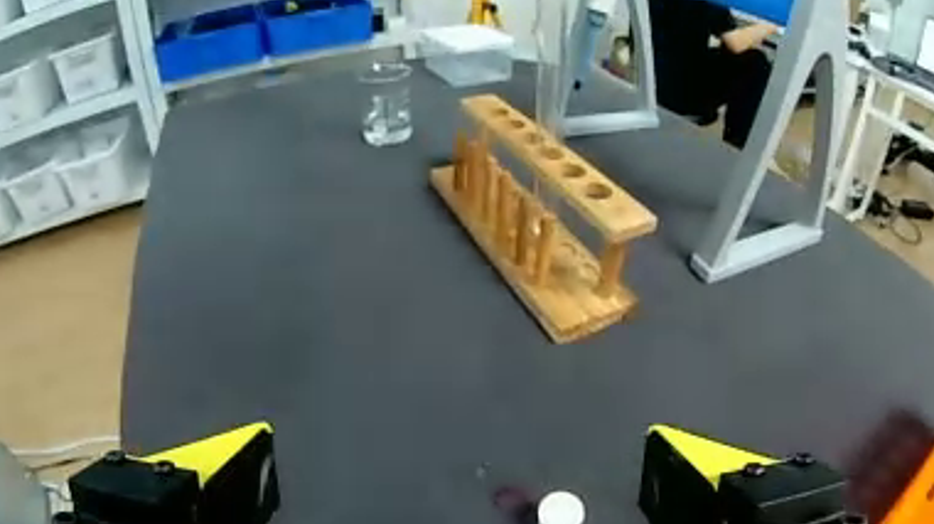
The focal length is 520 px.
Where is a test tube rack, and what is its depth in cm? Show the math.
Pixel: (569, 289)
Endpoints: (498, 268), (583, 160)
Apparent size = sqrt((583 - 498)^2 + (268 - 160)^2) = 137 px
Actual size: about 10.4 cm
Depth = focal length * actual size / apparent size = 520 * 10.4 / 137 = 39.5 cm
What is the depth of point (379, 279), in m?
0.402
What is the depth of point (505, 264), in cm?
39.4
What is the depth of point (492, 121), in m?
0.432
